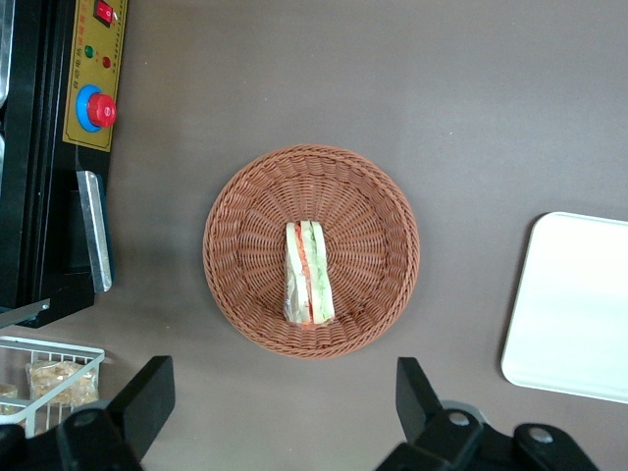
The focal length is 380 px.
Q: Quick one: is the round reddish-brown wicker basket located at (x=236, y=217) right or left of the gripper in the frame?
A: left
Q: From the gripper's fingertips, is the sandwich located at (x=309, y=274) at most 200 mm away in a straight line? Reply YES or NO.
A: NO
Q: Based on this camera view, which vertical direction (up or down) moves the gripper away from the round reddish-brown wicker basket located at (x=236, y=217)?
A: down
